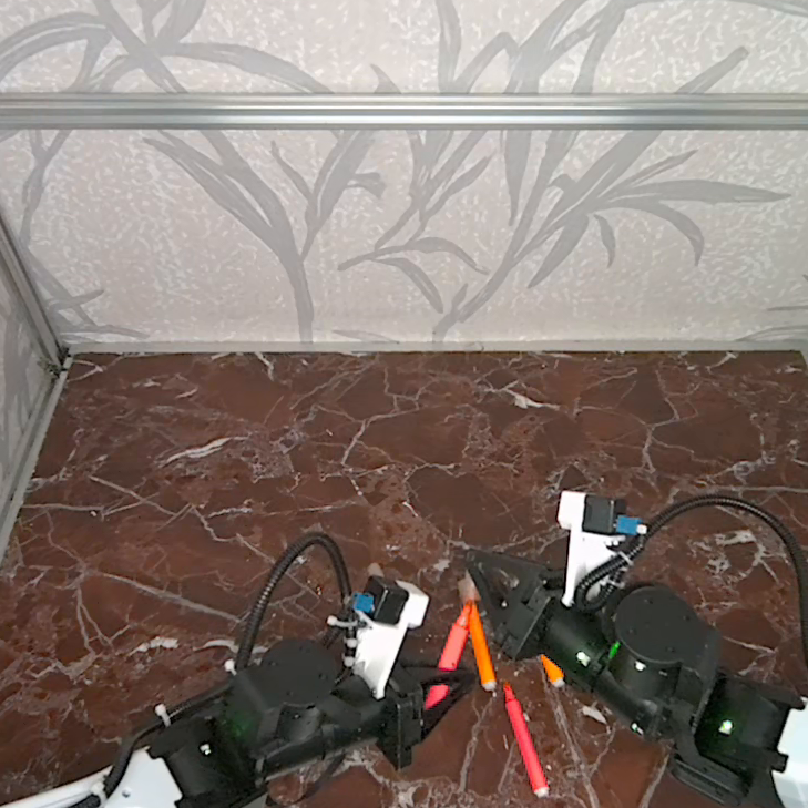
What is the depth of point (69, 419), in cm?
116.0
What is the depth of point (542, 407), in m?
1.170
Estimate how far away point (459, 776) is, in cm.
84.5
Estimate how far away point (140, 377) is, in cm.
120.8
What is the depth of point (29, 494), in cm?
107.9
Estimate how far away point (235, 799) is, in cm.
60.0
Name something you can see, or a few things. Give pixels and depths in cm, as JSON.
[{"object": "yellow-orange highlighter pen", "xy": [486, 668], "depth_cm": 90.7}, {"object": "aluminium cage frame", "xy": [47, 334], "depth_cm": 122.6}]
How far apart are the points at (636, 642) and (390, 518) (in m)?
0.530
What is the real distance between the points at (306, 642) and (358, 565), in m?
0.382
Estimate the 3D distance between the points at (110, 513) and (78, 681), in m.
0.224
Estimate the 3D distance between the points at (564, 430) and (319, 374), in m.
0.368
